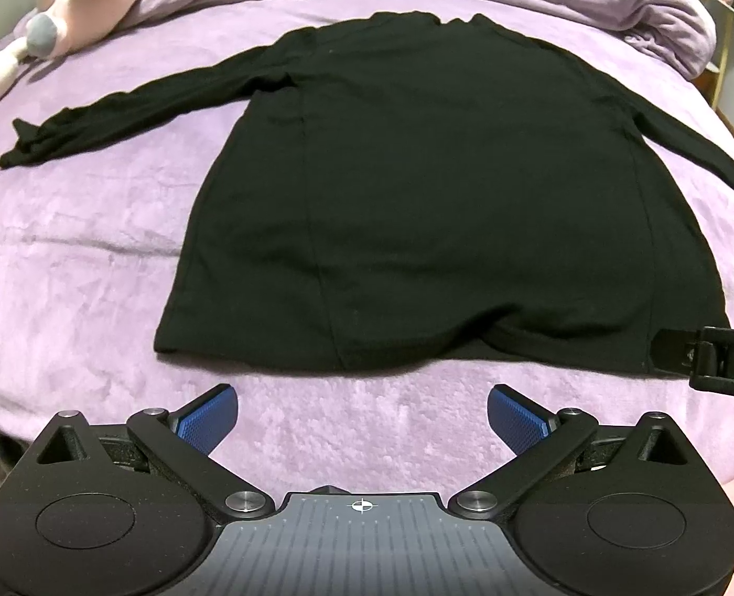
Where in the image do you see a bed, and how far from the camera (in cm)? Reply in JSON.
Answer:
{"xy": [71, 271], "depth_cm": 27.6}

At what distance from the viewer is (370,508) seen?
0.200 feet

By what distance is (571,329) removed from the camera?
0.240 meters

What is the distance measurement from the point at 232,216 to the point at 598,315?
0.277 m

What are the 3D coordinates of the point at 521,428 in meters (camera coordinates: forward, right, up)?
(0.109, 0.047, -0.040)

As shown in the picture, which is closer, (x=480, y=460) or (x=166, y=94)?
(x=480, y=460)

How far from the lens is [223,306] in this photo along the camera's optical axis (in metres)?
0.250

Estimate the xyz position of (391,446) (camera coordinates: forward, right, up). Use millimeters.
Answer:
(220, 15, -87)

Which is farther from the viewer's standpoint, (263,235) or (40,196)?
(40,196)

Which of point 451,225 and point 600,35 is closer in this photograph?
point 451,225

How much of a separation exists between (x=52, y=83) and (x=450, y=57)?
711mm

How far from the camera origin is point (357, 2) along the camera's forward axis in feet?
1.796

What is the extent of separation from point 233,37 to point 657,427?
0.660m

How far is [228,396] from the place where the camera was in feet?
0.423

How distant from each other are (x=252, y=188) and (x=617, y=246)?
0.971 ft

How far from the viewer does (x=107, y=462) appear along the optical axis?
6.4 centimetres

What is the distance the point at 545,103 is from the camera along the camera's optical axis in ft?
1.179

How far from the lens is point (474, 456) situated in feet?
0.710
